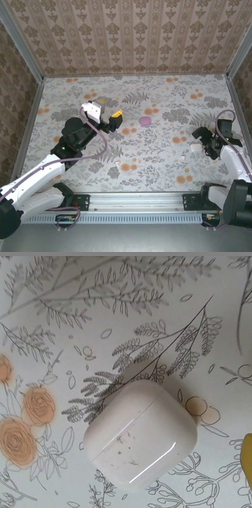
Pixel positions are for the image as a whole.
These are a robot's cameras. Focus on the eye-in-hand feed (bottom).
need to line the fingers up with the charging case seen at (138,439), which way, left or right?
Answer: Pretty sure it's right.
